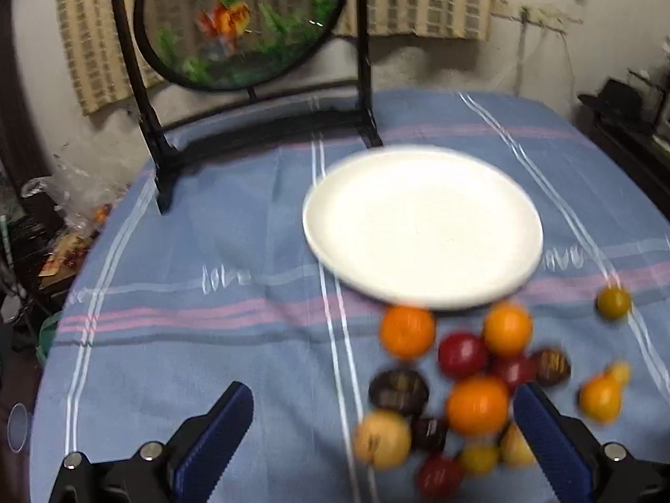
### To slide the red fruit at (x=462, y=355) to the nearest side edge of the photo, which way should it move, right or left?
right

### Suppose the red fruit at (x=462, y=355) gets flicked horizontally so it crosses the whole picture before leaving. Does it go right or left?
left

